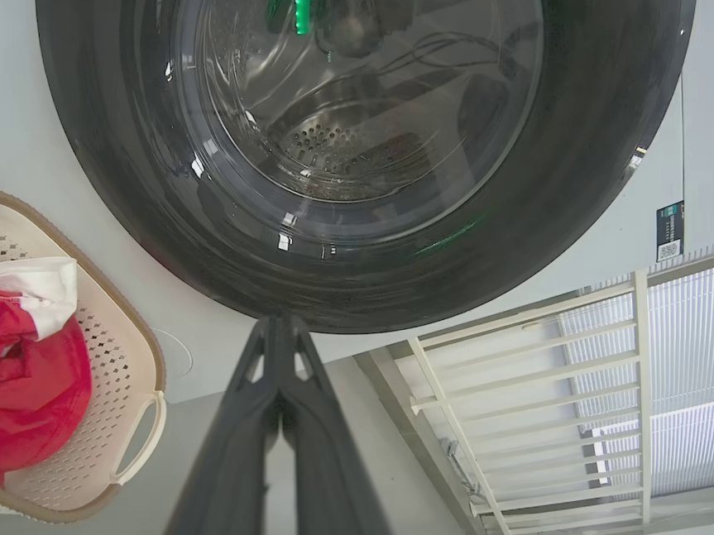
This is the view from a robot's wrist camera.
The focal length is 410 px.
Please report the distance between the lens and the door seen at (366,283). (Unit: inches)
18.2

How far would I have to move to get from the white railing seen at (557,398) to the spot at (188,202) in a straight line (inches)?
74.8

What is the depth value of the spot at (624,172) (inches)?
14.0

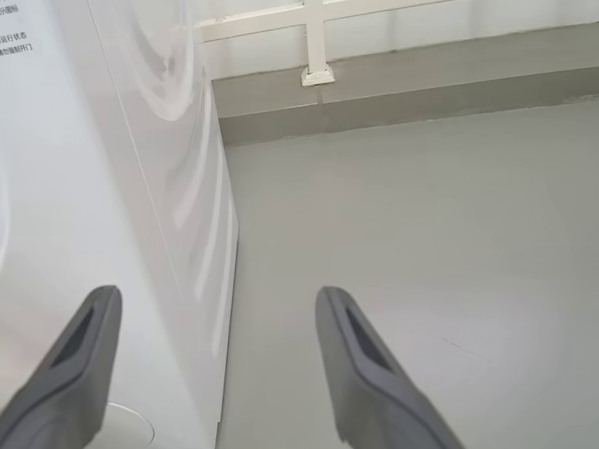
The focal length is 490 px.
Please report the distance between the lens and the spot at (232,405). (Unit: inches)
22.9

How far would I have to move to get from the spot at (399,444) to the spot at (232,405) in a straight line (inches)?
21.7

What is the depth value of the spot at (399,444) (inches)?
2.9

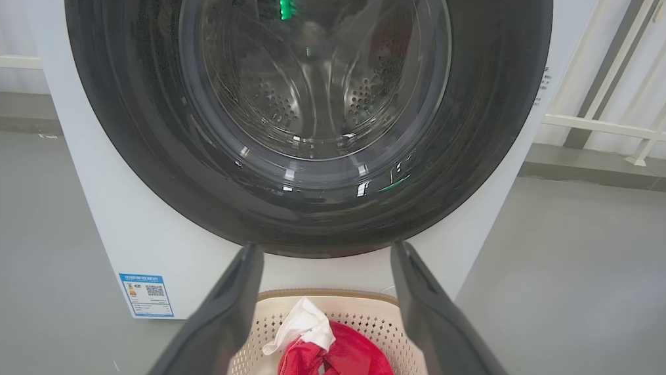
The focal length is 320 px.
Please report the distance between the lens and the spot at (331,213). (Unit: inches)
18.0

How far would I have to move to get from the spot at (52,279) to the spot at (12,369) in a straight line (inches)?
6.8

What is the depth value of the spot at (243,213) (inches)?
17.4

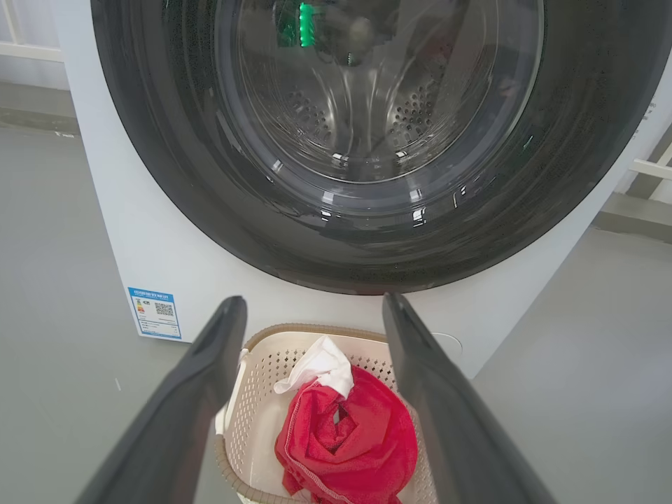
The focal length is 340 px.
Please report the distance between the lens and the spot at (479,159). (Unit: inches)
15.5

How far would I have to move to get from the spot at (164,271) to the spot at (479,159) in a straight line (inches)?
16.9

What is the depth value of the spot at (164,271) (inches)?
18.3

